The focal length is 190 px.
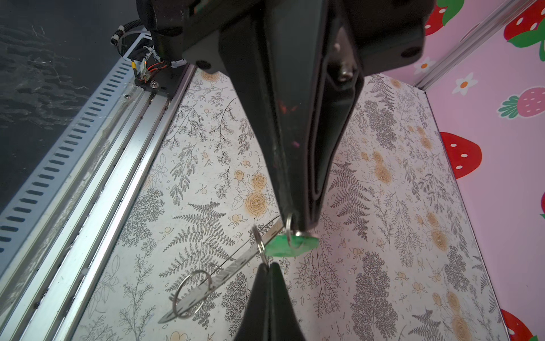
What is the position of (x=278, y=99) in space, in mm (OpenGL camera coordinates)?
(3, 22, -67)

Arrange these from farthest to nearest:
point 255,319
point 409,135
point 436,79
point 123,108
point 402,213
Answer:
point 436,79
point 409,135
point 402,213
point 123,108
point 255,319

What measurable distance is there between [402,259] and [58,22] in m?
0.799

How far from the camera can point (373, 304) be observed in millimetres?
319

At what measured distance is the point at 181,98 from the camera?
389mm

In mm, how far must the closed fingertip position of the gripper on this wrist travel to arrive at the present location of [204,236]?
227

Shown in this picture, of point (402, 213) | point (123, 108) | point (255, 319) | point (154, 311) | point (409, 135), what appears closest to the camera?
point (255, 319)

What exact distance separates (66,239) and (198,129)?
0.763ft

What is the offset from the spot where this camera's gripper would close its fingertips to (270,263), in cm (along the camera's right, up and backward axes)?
(0.3, -9.4, -20.9)

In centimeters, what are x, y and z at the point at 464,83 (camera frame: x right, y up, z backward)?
(59.2, 23.5, -57.7)

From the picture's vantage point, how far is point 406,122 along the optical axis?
0.563 m

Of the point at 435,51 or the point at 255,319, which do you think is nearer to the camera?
the point at 255,319

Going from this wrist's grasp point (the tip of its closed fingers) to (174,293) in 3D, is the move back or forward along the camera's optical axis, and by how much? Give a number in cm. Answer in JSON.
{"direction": "forward", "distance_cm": 16.0}

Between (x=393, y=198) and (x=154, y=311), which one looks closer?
(x=154, y=311)

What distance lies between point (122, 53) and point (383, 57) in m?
0.485

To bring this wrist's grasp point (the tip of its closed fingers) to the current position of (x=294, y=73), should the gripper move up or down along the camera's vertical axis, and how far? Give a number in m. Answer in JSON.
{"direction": "up", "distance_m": 0.079}

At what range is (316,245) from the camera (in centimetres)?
9.0

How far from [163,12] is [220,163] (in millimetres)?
240

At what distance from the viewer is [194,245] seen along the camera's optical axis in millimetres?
284

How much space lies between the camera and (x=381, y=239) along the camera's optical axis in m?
0.375

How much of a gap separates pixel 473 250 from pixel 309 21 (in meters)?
0.624

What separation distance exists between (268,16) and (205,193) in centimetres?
29.2

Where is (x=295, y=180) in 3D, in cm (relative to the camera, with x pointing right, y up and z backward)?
(1.0, -0.5, -7.4)

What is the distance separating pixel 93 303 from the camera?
0.753 feet

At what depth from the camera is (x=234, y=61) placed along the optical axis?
0.248 feet

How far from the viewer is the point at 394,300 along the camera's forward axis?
0.333 meters
